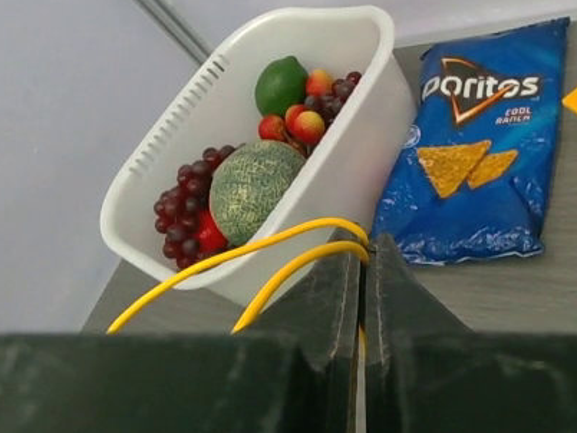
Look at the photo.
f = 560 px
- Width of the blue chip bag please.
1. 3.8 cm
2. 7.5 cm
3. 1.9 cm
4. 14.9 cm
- 4. 14.9 cm
